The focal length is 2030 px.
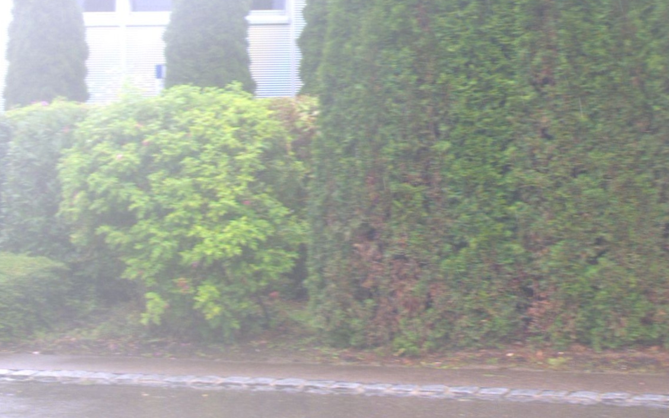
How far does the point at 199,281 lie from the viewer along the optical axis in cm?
1332

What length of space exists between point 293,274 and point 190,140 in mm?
1123

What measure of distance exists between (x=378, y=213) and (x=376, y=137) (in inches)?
18.8

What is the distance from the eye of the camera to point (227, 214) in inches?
522

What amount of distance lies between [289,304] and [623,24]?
13.4ft

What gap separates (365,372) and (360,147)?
1417mm

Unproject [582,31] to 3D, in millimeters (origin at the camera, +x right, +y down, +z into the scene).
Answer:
(1519, -1085, 12452)

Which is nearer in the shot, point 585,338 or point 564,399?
point 564,399

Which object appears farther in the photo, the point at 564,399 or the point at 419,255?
the point at 419,255

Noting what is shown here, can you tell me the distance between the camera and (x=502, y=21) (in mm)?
12712

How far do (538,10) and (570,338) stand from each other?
80.0 inches

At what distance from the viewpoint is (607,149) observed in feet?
40.9

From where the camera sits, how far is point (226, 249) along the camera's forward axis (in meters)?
13.2

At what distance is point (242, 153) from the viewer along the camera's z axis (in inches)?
529

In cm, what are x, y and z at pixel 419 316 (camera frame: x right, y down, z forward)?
(54, 67, 1287)

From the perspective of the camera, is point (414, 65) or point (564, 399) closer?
point (564, 399)

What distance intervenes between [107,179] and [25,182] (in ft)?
7.82

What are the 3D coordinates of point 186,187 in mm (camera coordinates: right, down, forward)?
(-971, -144, 13316)

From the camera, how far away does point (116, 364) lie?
13418 millimetres

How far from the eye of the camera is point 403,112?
12765mm

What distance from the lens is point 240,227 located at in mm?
13262
